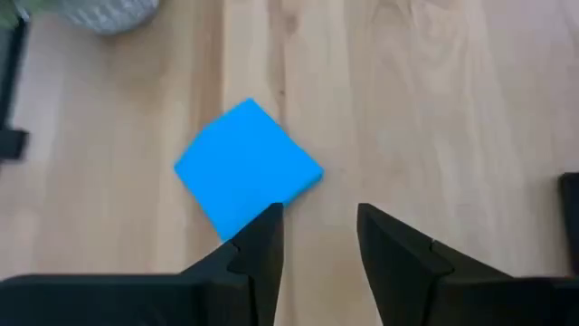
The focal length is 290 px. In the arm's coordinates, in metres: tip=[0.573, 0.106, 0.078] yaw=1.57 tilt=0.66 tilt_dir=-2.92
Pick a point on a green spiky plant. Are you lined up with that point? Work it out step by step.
Green spiky plant: pixel (9, 22)
Spot straight below the gripper: (328, 228)
Offset right in the image ≈ -0.278 m
Offset up in the image ≈ 0.183 m
Image right, in the arm's axes = (cos(yaw), sin(yaw)) = (cos(1.57), sin(1.57)) = (0.001, 1.000)
Image up, in the arm's axes = (-sin(yaw), cos(yaw)) = (-1.000, 0.001)
Move = offset right × image right + offset up × image up = -0.278 × (0.001, 1.000) + 0.183 × (-1.000, 0.001) = (-0.183, -0.278) m
Goal = tip + move = (0.573, 0.106) + (-0.183, -0.278) = (0.390, -0.172) m
Distance to move = √((-0.183)² + (-0.278)²) = 0.333 m
Lined up (within 0.02 m)? 0.333 ≥ 0.02, so no
